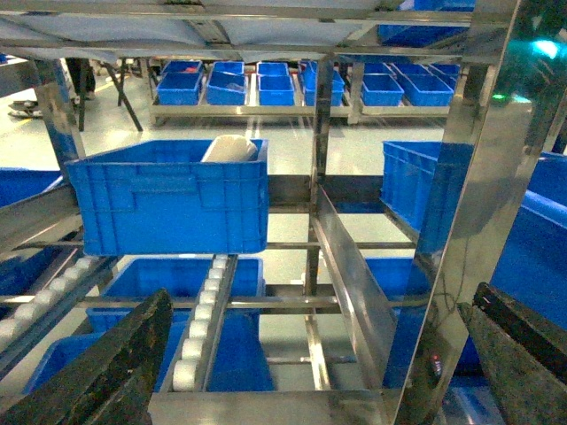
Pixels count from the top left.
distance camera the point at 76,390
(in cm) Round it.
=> Roughly 6 centimeters
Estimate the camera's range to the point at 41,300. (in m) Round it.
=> Roughly 0.49 meters
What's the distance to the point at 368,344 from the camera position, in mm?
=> Roughly 454 millimeters
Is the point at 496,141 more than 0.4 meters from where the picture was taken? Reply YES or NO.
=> NO
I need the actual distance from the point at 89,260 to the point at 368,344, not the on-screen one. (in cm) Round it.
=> Roughly 49 centimeters
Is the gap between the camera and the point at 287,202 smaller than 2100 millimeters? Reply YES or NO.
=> YES
